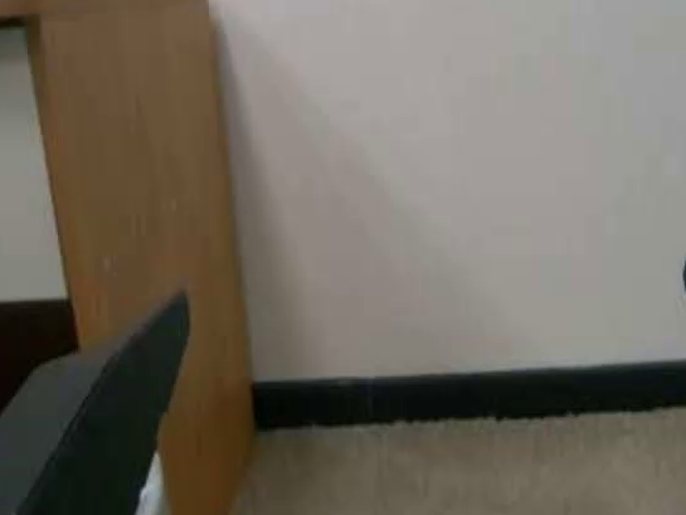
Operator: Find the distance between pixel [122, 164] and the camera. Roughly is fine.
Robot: 511 millimetres from the camera.
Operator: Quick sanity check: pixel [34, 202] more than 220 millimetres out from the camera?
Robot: Yes.
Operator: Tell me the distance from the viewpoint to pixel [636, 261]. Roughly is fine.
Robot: Roughly 728 millimetres.
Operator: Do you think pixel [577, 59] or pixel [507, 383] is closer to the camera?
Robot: It looks like pixel [577, 59] is nearer.
